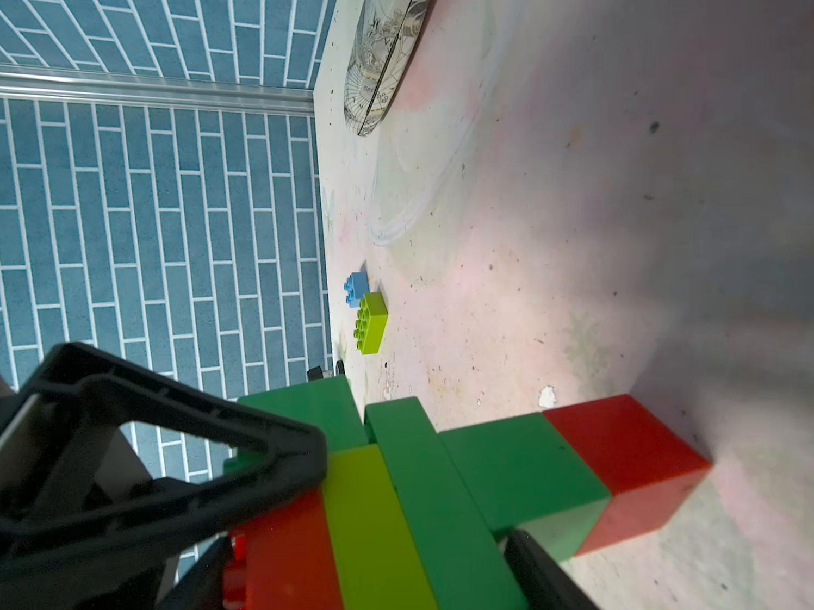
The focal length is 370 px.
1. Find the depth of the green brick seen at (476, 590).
76 mm from the camera.
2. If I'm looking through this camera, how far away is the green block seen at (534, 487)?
Around 99 mm.
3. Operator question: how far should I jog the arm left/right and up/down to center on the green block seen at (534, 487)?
45 mm to the right and 10 mm up, roughly.
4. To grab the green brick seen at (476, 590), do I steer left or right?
It's right for the green brick seen at (476, 590).
